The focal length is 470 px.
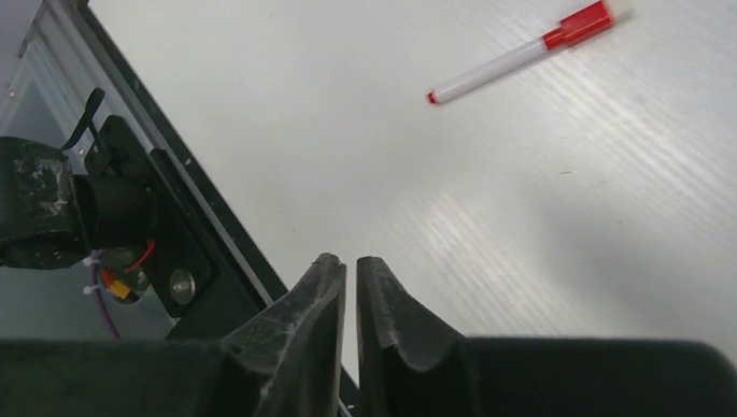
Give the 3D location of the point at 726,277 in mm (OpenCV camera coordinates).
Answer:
(169, 33, 220)

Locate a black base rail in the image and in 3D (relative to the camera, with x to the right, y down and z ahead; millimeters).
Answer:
(180, 240), at (-160, 27, 390)

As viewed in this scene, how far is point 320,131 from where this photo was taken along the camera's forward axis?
13.08 inches

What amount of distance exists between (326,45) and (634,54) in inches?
7.60

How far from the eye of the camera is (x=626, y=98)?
23.9 cm

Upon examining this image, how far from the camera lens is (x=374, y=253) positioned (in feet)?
1.025

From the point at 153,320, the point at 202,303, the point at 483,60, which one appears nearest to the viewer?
the point at 483,60

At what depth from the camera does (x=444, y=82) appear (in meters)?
0.286

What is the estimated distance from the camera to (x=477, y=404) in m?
0.032

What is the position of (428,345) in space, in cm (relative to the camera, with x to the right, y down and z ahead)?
(1.0, 2.2, 7.5)

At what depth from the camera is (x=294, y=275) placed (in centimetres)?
34.6

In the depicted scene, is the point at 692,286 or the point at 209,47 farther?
the point at 209,47

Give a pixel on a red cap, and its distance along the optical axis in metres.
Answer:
[577, 24], 0.240 metres

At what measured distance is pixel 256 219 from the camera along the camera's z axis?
0.364m

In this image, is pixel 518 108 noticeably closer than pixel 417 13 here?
Yes

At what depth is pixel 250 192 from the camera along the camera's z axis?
1.200 feet

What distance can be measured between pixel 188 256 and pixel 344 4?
236 mm

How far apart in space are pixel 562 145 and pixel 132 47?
398mm

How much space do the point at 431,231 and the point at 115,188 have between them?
0.257 m
